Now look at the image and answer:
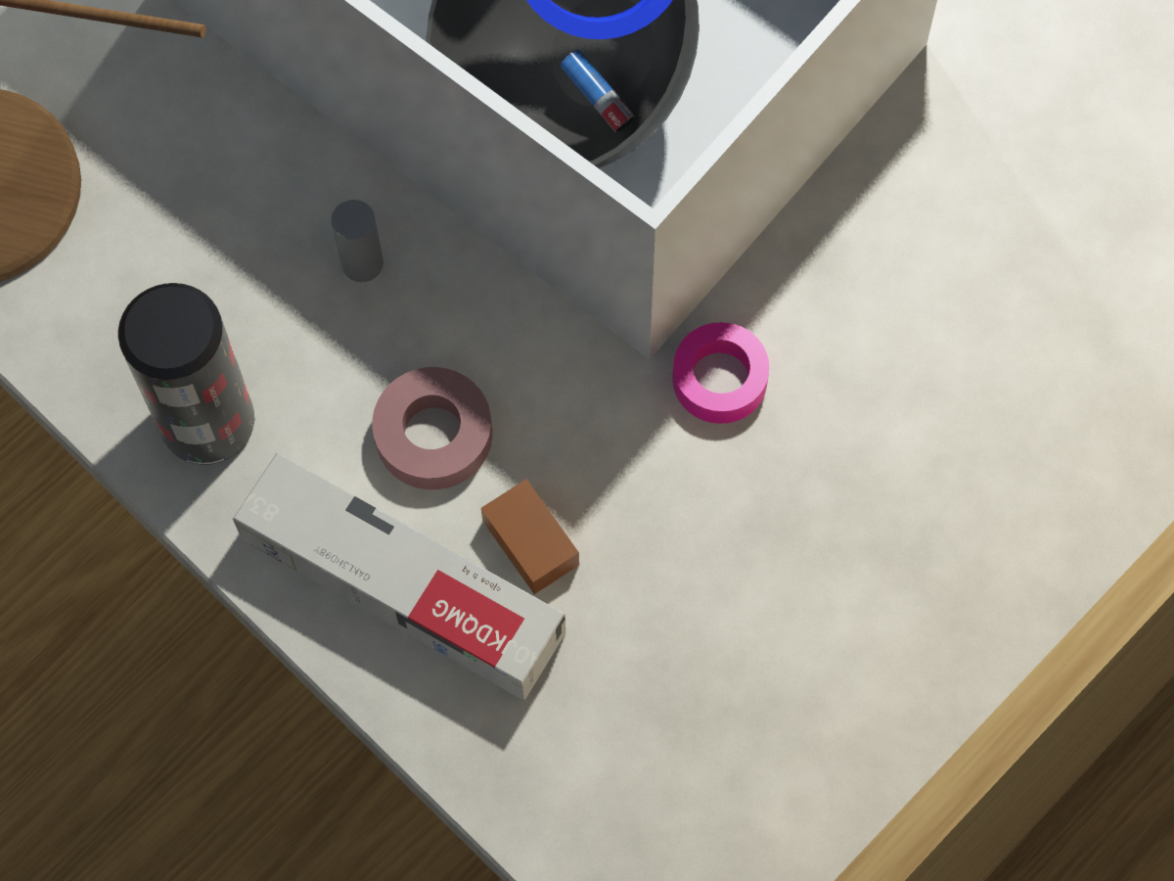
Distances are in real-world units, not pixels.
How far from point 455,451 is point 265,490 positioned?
10.6cm

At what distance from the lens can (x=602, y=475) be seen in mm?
1377

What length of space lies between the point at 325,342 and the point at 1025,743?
54.3 cm

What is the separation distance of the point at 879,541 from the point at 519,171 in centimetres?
28.2

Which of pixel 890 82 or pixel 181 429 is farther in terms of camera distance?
pixel 890 82

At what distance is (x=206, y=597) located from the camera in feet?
6.981

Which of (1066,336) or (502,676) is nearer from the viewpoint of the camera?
(502,676)

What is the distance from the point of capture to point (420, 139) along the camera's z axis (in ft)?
4.516

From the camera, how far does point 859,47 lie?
4.418ft

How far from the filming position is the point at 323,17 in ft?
4.365

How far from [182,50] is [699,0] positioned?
307 mm

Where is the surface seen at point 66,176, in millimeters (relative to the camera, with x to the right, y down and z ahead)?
(-298, -151, 1428)

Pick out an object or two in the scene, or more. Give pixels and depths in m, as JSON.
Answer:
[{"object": "cylinder", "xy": [357, 240], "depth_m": 1.368}]

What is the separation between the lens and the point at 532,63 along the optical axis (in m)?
1.448

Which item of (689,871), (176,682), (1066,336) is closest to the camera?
(689,871)

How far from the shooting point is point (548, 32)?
1446 millimetres

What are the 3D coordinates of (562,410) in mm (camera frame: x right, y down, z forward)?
(-14, -17, 1391)

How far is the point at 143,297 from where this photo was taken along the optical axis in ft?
4.167
